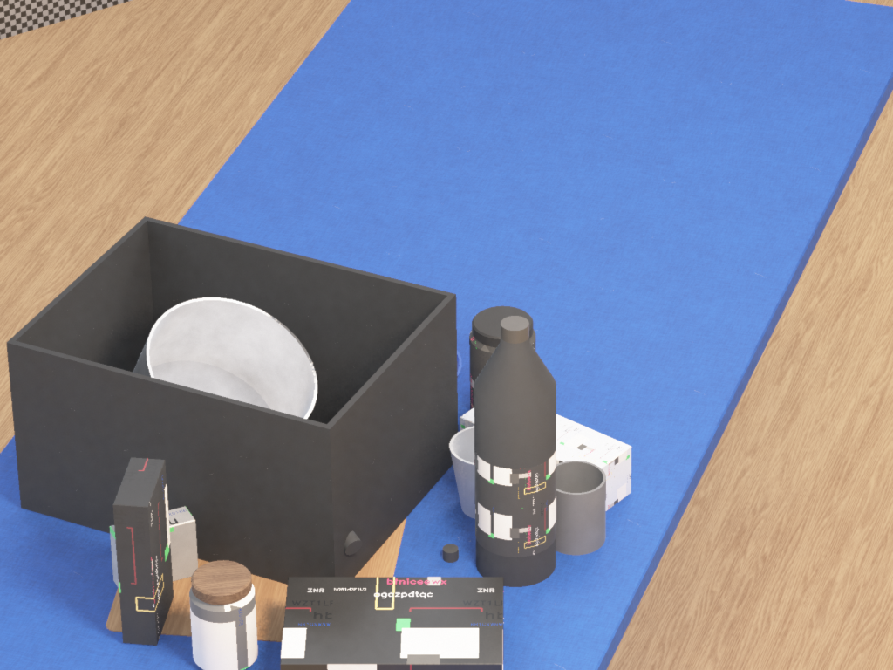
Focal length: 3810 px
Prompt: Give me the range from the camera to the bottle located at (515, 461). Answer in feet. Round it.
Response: 13

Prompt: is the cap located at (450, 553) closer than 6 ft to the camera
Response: nope

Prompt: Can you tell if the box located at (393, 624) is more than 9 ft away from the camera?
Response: yep

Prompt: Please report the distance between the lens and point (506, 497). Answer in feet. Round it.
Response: 13

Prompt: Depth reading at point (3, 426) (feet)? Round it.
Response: 20

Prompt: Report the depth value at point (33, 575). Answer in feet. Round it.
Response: 14

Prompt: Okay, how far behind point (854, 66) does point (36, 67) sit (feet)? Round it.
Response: 7

